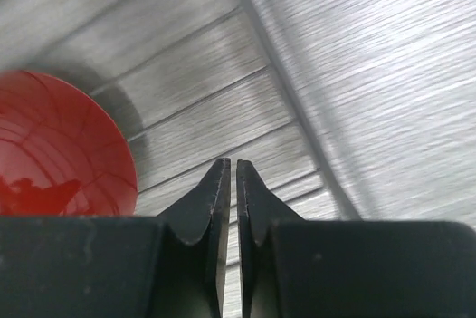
> Which way to the red bowl at (34, 148) from the tool tip, left or right?
left
